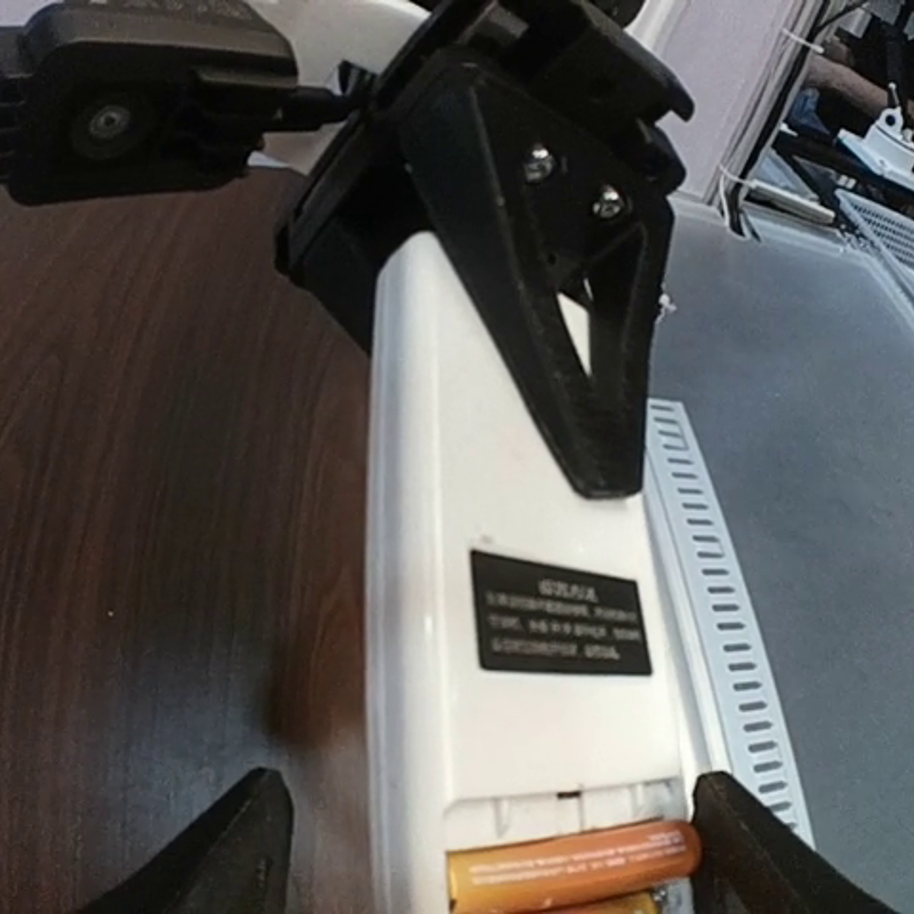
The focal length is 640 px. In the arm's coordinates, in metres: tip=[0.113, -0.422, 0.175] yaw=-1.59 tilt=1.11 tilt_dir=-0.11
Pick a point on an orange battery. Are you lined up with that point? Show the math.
Orange battery: pixel (572, 867)
Spot straight below the gripper: (490, 808)
Offset right in the image ≈ 0.007 m
Offset up in the image ≈ -0.012 m
Image right, in the arm's axes = (cos(yaw), sin(yaw)) = (cos(-1.59), sin(-1.59)) = (-0.019, -1.000)
Image up, in the arm's axes = (-sin(yaw), cos(yaw)) = (1.000, -0.019)
Move = offset right × image right + offset up × image up = 0.007 × (-0.019, -1.000) + (-0.012) × (1.000, -0.019) = (-0.012, -0.007) m
New position = tip + move = (0.113, -0.422) + (-0.012, -0.007) = (0.101, -0.429) m
Length of the move = √((-0.012)² + (-0.007)²) = 0.014 m
Lined up (within 0.02 m)? 0.014 < 0.02, so yes
